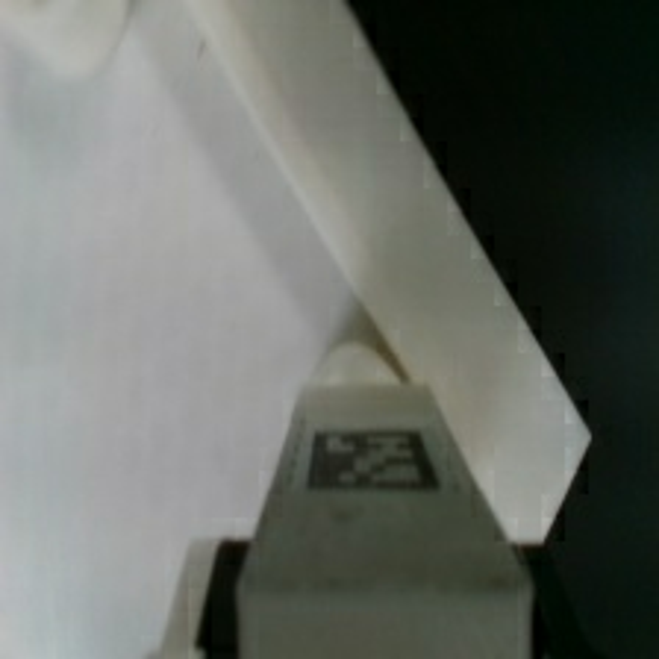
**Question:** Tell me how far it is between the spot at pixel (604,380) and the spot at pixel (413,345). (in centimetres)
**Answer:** Estimated: 7.6 centimetres.

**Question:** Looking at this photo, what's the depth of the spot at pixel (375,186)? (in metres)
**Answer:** The camera is 0.120 metres from the spot at pixel (375,186).

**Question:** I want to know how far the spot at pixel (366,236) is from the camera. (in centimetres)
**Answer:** 12.1 centimetres or so.

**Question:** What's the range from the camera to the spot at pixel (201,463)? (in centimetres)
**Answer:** Approximately 14.8 centimetres.

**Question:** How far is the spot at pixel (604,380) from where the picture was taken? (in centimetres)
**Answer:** That's 15.4 centimetres.

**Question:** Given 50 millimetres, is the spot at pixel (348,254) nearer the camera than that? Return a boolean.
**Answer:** False

